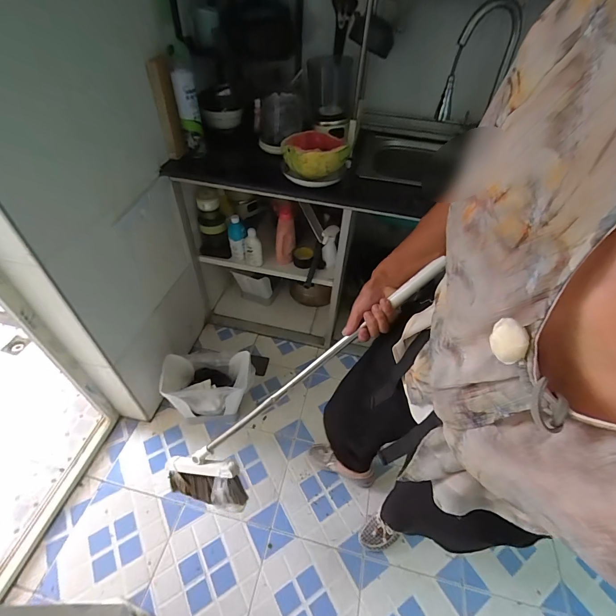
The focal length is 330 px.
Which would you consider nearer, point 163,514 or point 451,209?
point 451,209

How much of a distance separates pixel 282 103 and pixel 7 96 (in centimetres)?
85.7

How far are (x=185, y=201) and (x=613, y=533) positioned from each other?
130.6 centimetres

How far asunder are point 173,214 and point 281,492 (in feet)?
3.480

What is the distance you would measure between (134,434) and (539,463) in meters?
1.360

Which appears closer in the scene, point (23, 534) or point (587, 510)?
point (587, 510)

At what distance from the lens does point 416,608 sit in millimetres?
965

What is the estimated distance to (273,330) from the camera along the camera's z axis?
1639 millimetres

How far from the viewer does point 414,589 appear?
98.9cm

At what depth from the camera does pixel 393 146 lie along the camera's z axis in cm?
131.8

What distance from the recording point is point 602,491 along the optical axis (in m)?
0.210

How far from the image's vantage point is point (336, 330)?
153.8 centimetres

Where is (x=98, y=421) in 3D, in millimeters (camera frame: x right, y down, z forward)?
(-799, 434, 1263)

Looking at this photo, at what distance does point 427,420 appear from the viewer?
1.435 feet

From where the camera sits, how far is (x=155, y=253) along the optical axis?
132.2 centimetres

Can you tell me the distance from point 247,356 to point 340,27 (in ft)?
4.113

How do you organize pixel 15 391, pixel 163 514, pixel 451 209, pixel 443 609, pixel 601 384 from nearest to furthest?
1. pixel 601 384
2. pixel 451 209
3. pixel 443 609
4. pixel 163 514
5. pixel 15 391

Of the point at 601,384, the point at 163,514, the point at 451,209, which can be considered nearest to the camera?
the point at 601,384

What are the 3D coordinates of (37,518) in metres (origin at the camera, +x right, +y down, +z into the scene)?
(-0.879, 0.685, 1.072)

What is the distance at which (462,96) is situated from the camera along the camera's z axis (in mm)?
1116

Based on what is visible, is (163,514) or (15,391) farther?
(15,391)

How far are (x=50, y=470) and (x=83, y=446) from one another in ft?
0.393

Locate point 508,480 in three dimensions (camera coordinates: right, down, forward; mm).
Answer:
(168, 144, 276)
